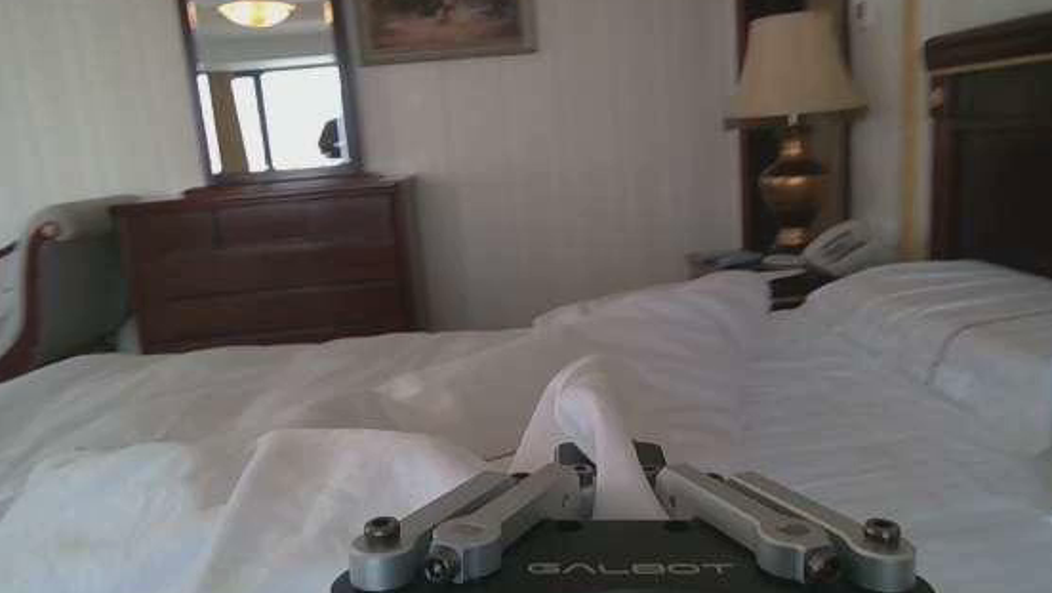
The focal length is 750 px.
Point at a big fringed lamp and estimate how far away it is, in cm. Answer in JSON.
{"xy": [795, 77], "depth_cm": 214.0}
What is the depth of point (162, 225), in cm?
295.9
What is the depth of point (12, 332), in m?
2.76
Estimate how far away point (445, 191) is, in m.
3.50
